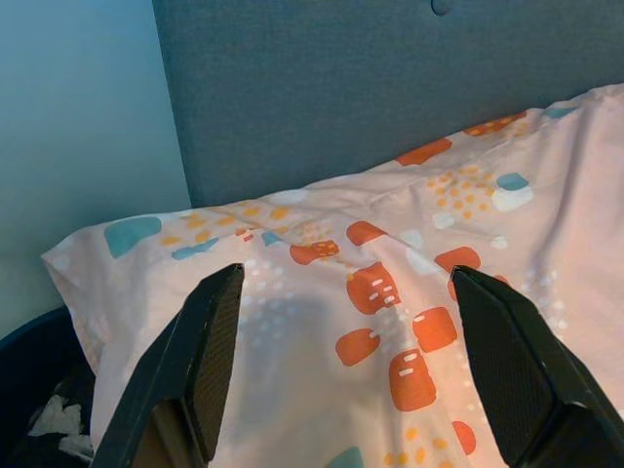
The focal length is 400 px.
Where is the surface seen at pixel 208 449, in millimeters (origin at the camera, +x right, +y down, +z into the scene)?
(-20, 42, 76)

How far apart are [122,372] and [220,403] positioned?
18.8 cm

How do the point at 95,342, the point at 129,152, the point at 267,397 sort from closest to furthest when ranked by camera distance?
the point at 267,397, the point at 95,342, the point at 129,152

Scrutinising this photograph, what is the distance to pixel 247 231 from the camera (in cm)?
30.4

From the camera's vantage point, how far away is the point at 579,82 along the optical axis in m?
0.432

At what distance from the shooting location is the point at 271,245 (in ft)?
0.952

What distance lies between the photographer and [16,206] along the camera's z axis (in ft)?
1.440

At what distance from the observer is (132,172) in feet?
1.473

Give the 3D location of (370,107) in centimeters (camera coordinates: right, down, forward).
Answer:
(5.5, -11.4, 36.9)

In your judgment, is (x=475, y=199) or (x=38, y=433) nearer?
(x=475, y=199)

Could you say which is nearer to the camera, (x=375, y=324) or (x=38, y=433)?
(x=375, y=324)

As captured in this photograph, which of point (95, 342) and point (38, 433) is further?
point (38, 433)

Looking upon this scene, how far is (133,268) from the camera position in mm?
280

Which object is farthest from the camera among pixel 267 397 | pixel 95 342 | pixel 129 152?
pixel 129 152

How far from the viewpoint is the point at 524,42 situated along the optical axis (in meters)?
0.375

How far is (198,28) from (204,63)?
25 millimetres

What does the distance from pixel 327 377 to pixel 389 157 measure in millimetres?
255

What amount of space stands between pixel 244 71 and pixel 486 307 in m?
0.280

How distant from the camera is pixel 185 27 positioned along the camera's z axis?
0.283 metres

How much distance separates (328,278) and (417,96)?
215mm

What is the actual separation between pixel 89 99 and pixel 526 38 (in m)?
0.423

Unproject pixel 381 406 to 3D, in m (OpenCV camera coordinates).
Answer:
(0.040, 0.099, 0.223)

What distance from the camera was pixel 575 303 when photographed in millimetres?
266
